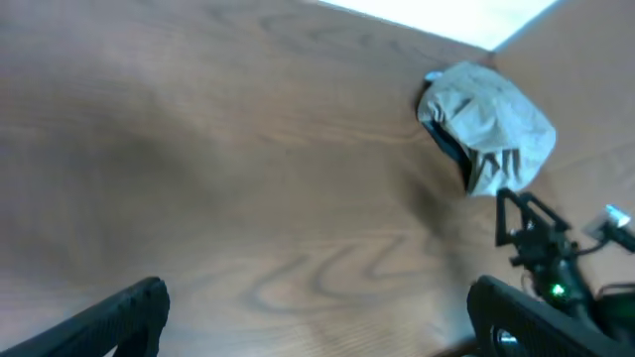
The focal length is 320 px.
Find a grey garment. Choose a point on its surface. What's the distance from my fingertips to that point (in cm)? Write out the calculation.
Where the fingertips would meet: pixel (316, 293), depth ~ 9.5 cm
Grey garment: pixel (501, 129), depth ~ 61.9 cm
Ahead = object depth - fingertip depth = 61.9 - 9.5 = 52.4 cm
Right of the fingertips ~ 35.1 cm
Down from the fingertips ~ -13.0 cm
Straight-line distance = sqrt(ahead**2 + right**2 + down**2) = sqrt(52.4**2 + 35.1**2 + (-13.0)**2) = 64.4 cm
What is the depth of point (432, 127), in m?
0.697
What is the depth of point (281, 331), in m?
0.405
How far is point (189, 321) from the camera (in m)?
0.361
